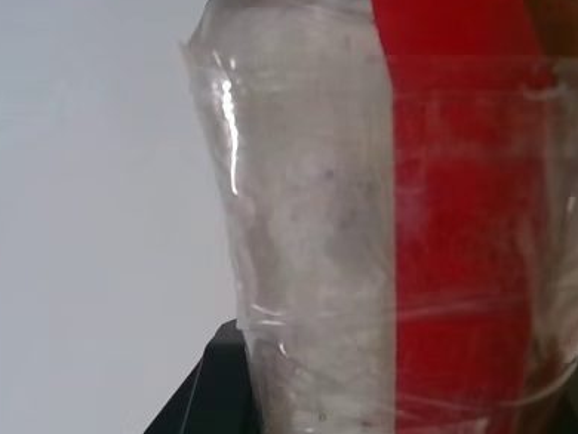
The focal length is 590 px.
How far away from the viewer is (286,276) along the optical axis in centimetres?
6.4

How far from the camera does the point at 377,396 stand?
62mm

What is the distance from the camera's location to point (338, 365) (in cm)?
6.3

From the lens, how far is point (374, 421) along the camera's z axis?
0.063 metres

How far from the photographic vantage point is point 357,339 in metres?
0.062

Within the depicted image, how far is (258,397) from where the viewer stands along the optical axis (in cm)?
7.0

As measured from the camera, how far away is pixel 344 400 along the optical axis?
64 mm

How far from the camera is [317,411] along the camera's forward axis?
0.066 m

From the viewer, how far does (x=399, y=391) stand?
62mm

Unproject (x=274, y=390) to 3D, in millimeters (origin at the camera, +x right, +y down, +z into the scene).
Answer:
(-2, 21, 68)

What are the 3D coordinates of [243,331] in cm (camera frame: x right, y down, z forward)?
(-0.5, 1.4, 7.2)
